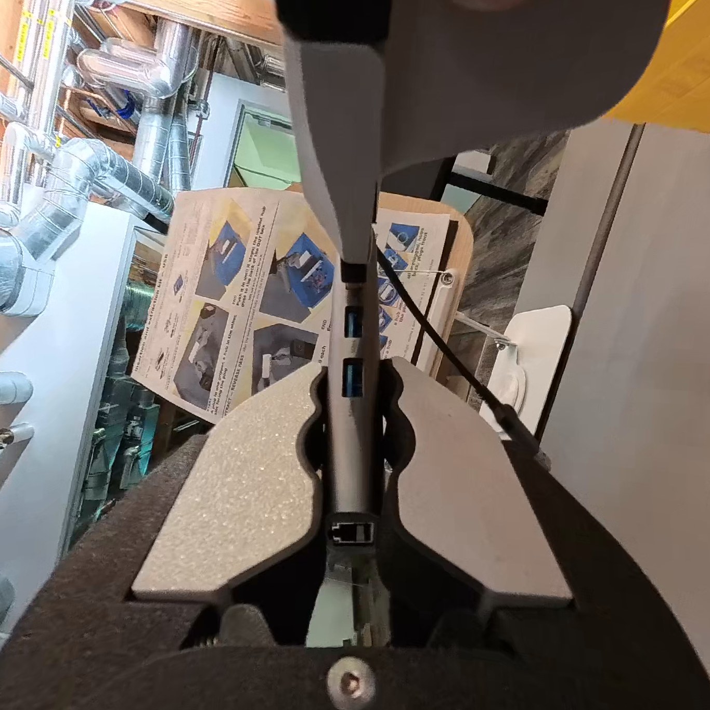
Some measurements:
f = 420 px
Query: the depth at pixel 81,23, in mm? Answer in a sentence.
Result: In this image, the depth of pixel 81,23 is roughly 2967 millimeters.
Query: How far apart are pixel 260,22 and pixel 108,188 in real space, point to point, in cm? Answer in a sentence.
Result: Taking depth into account, pixel 260,22 and pixel 108,188 are 144.6 centimeters apart.
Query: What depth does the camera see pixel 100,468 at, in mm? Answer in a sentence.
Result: The range from the camera to pixel 100,468 is 3483 millimeters.
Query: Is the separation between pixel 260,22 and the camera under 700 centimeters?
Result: yep
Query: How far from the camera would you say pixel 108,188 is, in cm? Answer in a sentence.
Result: Pixel 108,188 lies at roughly 302.2 centimeters from the camera.
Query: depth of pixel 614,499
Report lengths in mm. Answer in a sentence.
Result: From where the picture was taken, pixel 614,499 is about 294 millimeters away.
